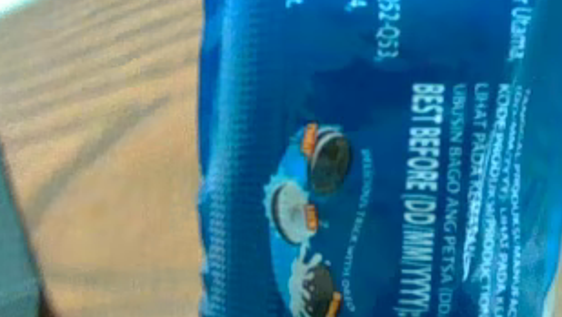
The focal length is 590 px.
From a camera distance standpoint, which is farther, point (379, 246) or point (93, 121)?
point (93, 121)

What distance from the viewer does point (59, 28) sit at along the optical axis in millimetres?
280

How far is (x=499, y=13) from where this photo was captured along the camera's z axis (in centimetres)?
5.5

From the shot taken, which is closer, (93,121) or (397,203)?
(397,203)

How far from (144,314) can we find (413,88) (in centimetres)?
22.7

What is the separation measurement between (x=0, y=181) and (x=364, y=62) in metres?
0.270

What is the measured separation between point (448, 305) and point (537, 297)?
12 mm

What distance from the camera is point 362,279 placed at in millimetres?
58

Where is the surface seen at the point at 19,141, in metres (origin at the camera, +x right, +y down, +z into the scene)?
(-0.116, -0.007, 0.287)

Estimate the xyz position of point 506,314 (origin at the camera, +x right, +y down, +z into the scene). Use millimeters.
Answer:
(24, 16, 59)

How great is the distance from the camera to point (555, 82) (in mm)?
58

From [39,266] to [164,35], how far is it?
0.119 meters

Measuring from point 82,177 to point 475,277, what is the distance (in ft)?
0.788

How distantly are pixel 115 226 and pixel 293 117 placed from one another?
0.221 meters

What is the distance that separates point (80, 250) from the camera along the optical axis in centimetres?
27.3

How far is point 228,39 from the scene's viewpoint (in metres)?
0.064

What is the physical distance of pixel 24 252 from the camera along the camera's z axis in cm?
28.4

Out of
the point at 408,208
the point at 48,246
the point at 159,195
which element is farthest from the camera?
the point at 48,246

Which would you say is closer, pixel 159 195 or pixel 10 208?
pixel 159 195

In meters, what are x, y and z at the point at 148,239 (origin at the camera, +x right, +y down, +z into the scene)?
(-0.055, 0.035, 0.260)

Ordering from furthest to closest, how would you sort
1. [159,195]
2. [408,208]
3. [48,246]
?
[48,246] > [159,195] > [408,208]

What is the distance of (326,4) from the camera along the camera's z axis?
58 mm

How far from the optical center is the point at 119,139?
0.875ft
